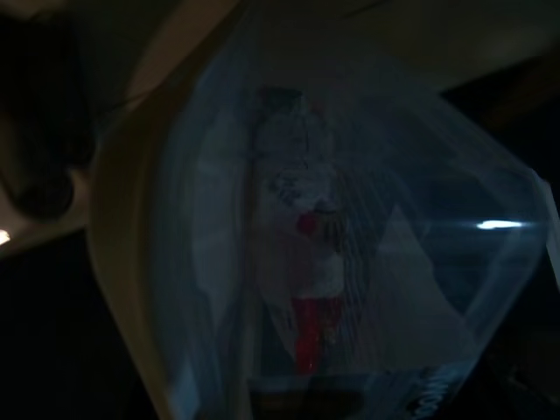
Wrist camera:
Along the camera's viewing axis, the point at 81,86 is 21.9 in out.
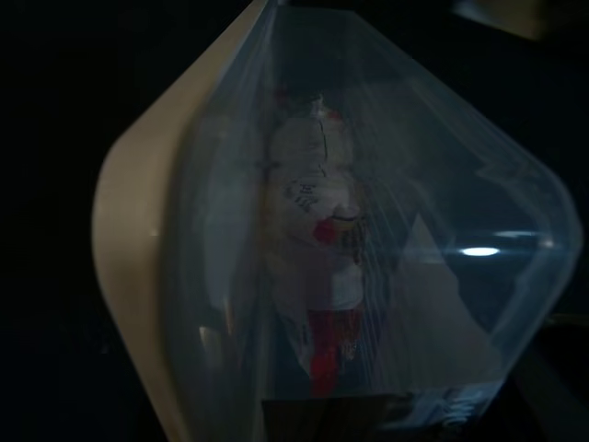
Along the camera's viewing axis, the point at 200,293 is 4.0 in out.
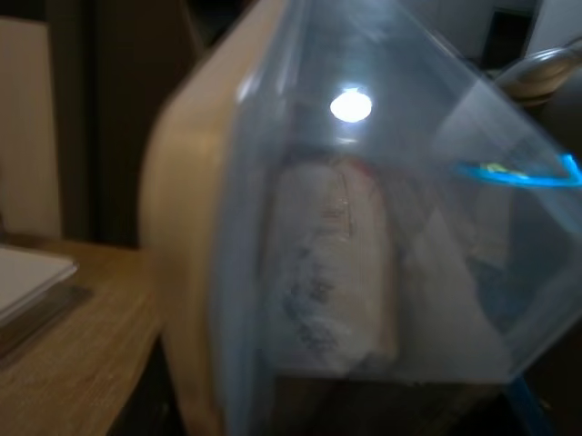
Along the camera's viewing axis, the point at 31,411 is 11.4 in out.
